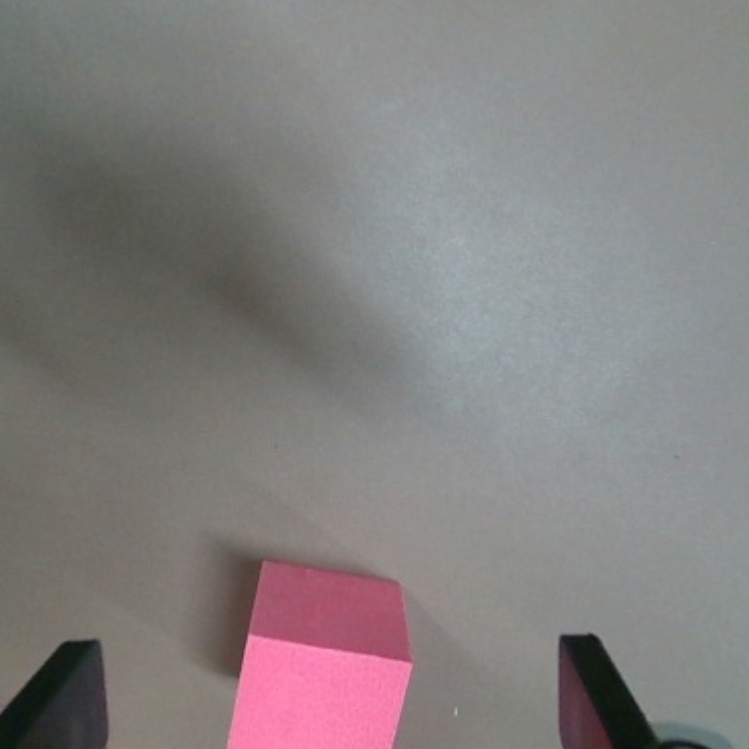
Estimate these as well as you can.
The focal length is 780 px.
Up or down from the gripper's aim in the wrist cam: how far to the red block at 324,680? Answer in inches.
Down by 2.6 in.

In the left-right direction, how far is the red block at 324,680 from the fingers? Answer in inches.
Left by 0.4 in.

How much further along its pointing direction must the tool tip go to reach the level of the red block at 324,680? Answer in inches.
4.2 in.

